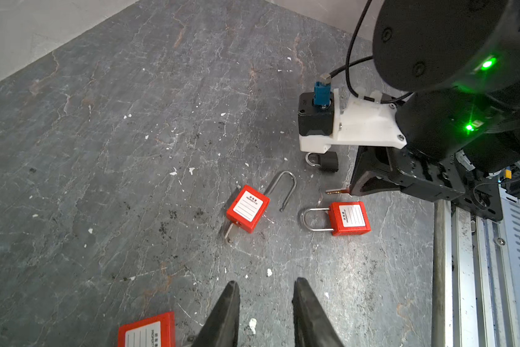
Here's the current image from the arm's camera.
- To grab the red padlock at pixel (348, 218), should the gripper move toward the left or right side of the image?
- Right.
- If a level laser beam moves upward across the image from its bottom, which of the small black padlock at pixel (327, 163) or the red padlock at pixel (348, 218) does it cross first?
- The red padlock.
